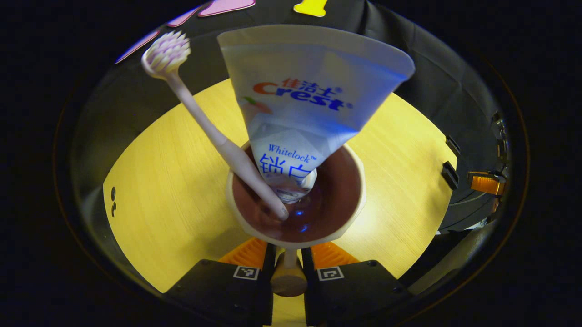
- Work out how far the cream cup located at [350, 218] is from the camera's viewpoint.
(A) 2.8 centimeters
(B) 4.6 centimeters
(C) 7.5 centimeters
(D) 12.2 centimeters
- C
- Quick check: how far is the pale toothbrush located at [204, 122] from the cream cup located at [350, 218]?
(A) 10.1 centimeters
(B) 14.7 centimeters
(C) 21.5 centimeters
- A
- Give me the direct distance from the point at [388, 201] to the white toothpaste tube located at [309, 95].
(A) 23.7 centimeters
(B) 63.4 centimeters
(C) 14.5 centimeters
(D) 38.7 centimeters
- A
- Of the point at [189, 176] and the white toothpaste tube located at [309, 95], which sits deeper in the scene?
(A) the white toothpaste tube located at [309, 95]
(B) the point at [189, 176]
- B
